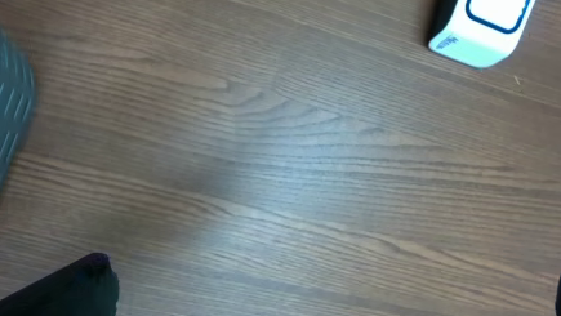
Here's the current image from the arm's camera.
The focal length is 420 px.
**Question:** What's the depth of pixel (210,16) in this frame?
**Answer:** ~18 inches

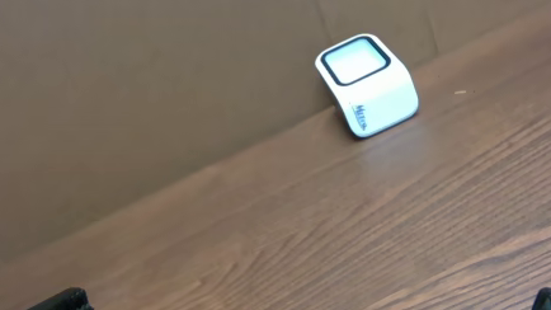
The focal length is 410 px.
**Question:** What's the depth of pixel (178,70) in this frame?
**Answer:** ~24 inches

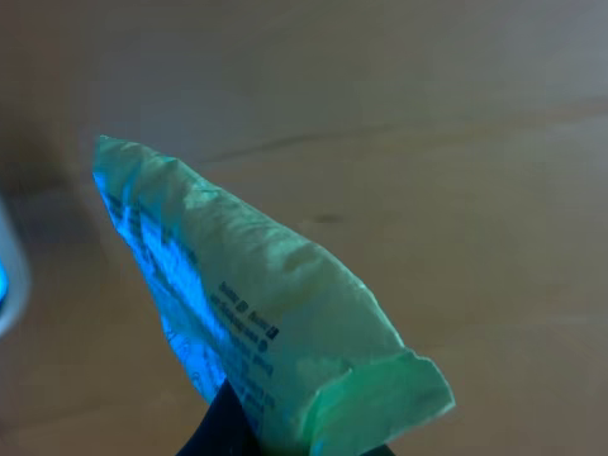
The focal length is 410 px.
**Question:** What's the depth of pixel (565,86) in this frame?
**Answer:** ~8 inches

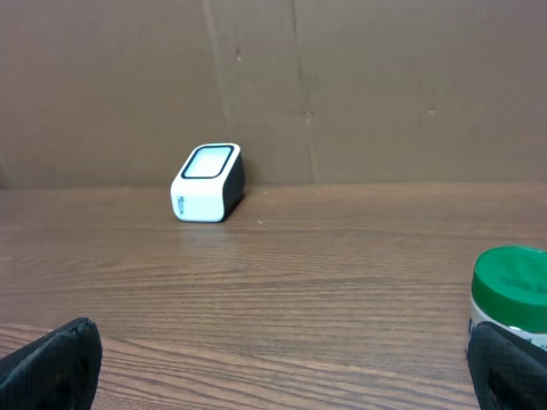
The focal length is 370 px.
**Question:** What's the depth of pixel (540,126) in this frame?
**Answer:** ~20 inches

